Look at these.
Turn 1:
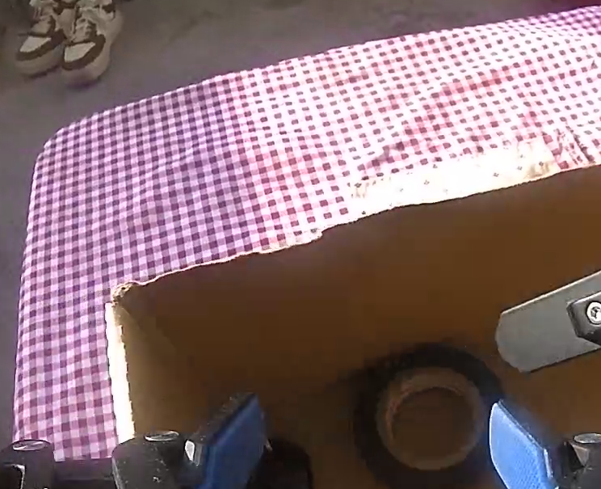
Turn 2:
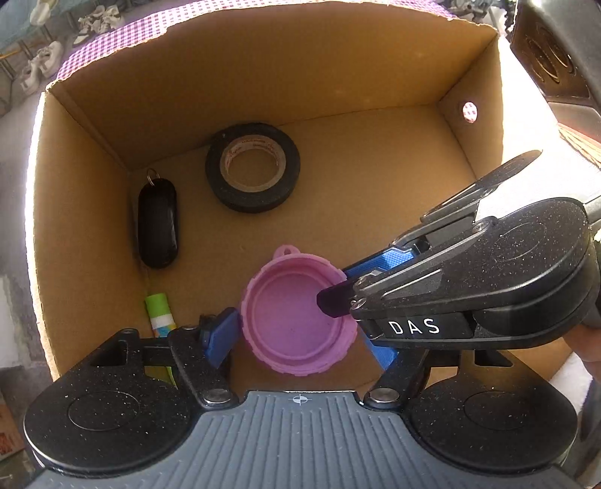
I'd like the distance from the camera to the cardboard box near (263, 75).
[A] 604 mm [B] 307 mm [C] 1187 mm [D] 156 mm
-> [D] 156 mm
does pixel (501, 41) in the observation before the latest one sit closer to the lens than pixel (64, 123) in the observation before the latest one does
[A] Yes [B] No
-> [A] Yes
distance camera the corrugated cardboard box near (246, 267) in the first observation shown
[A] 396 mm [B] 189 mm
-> [B] 189 mm
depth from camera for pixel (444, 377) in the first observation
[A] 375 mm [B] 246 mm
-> [B] 246 mm
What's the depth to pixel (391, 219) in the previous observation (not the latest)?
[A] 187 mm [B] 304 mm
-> [A] 187 mm
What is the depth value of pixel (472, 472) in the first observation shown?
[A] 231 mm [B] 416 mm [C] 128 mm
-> [A] 231 mm
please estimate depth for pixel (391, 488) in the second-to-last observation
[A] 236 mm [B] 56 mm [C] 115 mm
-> [A] 236 mm
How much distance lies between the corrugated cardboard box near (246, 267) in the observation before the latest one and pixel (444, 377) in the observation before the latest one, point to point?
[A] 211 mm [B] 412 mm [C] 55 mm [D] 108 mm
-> [D] 108 mm
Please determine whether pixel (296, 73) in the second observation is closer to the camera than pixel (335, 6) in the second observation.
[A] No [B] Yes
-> [A] No
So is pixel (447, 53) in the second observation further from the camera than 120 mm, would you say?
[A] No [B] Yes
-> [B] Yes
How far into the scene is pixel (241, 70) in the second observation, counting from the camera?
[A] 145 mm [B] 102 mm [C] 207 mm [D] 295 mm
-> [A] 145 mm
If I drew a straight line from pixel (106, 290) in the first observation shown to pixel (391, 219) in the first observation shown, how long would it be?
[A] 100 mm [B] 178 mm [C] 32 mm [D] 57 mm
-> [B] 178 mm
